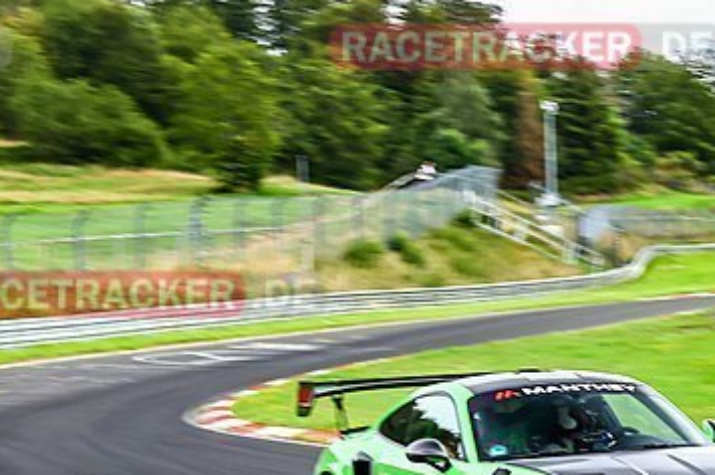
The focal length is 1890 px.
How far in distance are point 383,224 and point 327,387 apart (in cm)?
5202

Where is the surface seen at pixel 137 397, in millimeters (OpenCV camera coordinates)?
(-3318, 2434, 29002)

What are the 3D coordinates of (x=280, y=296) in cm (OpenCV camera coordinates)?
(-214, 168, 5353)

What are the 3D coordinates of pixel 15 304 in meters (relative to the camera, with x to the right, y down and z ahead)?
(-8.13, 1.63, 46.00)

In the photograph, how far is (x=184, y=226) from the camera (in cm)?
6064

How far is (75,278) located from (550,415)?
38.5m

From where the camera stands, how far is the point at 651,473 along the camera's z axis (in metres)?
9.36

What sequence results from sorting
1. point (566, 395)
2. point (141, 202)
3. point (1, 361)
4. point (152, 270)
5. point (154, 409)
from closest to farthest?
point (566, 395)
point (154, 409)
point (1, 361)
point (152, 270)
point (141, 202)

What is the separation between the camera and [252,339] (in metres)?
44.2

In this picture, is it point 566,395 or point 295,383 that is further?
point 295,383

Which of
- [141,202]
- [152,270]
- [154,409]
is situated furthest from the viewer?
[141,202]

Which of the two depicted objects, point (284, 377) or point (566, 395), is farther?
point (284, 377)

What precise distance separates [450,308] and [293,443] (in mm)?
36052

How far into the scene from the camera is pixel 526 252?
7273cm

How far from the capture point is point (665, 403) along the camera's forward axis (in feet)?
34.7

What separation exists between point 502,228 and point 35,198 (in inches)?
720

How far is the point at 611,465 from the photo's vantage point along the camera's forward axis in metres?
9.53

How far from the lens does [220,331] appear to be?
46816 millimetres

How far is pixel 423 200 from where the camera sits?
222 feet

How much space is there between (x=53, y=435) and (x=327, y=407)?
7.88 m

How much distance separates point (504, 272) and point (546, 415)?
59.0 meters

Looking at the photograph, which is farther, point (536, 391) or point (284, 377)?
point (284, 377)

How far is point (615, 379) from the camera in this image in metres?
10.6
